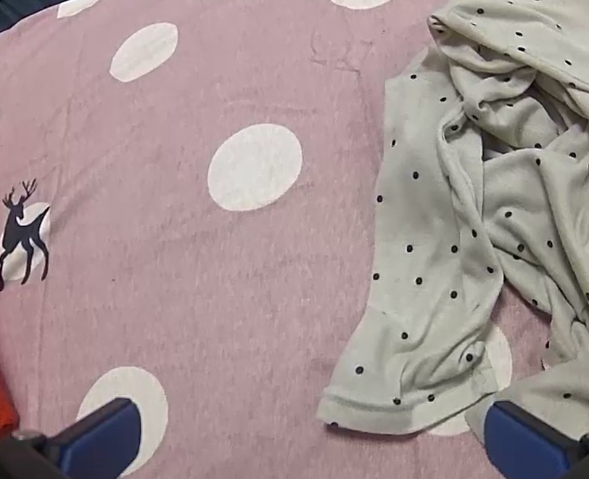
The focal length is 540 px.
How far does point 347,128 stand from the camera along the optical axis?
364 mm

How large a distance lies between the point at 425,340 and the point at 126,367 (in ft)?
0.627

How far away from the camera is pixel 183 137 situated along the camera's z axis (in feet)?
1.317

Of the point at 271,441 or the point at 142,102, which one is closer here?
the point at 271,441

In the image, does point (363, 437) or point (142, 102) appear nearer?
point (363, 437)

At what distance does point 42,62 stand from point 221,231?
0.315m

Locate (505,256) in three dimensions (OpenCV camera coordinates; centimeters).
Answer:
(11.8, 0.9, 28.6)

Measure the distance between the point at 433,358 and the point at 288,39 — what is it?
278 millimetres

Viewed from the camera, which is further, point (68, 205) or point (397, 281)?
point (68, 205)

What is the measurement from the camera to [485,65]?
0.956 ft

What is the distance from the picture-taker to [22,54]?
0.518 meters

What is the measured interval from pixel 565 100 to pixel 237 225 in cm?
22.3

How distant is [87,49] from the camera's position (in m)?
0.486

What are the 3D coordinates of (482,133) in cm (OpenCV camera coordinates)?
(11.1, -6.4, 30.3)

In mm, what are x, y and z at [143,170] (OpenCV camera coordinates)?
(-115, -53, 398)

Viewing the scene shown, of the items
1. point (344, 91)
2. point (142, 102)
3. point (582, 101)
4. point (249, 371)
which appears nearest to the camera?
point (582, 101)

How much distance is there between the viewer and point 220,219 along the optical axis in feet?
1.188

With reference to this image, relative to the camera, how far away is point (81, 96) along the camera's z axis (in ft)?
1.493

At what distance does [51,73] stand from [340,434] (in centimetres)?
43.7

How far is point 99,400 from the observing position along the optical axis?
32.9 cm

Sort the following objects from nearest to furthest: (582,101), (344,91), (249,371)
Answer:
(582,101), (249,371), (344,91)

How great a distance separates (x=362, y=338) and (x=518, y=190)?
4.66 inches

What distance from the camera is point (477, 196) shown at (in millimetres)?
285
